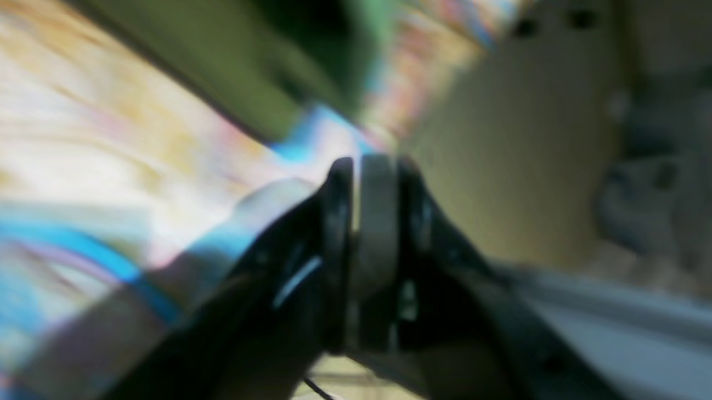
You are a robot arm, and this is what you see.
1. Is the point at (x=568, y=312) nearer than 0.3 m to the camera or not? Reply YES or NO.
YES
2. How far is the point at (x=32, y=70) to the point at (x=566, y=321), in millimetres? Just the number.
185
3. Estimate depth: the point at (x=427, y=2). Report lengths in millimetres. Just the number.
184
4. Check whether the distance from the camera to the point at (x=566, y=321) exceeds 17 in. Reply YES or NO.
NO
